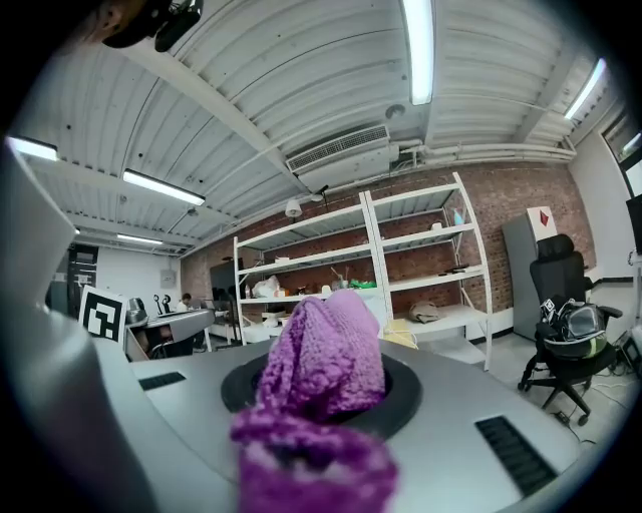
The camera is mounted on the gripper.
sensor-to-point (231,201) distance: 2.60 meters
sensor-to-point (225,268) distance: 2.46 meters
sensor-to-point (257,226) distance: 2.89 meters
sensor-to-point (220,195) distance: 2.33 meters
sensor-to-point (262,232) distance: 2.81 meters
